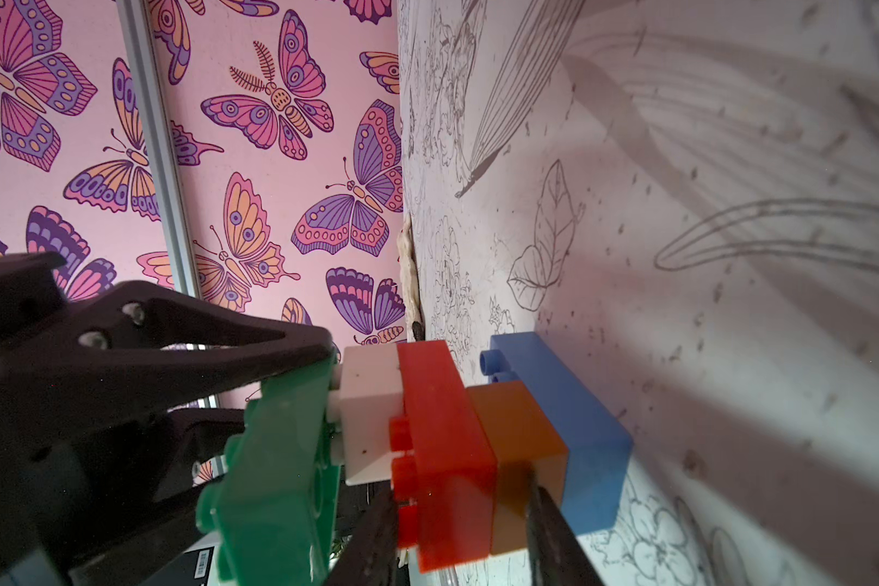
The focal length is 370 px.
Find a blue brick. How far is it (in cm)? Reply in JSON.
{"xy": [519, 357], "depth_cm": 13.5}
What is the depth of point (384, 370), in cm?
12.5
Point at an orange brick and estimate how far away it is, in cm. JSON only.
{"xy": [526, 443], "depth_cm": 9.6}
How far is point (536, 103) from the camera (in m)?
0.14
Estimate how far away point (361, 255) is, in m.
0.73
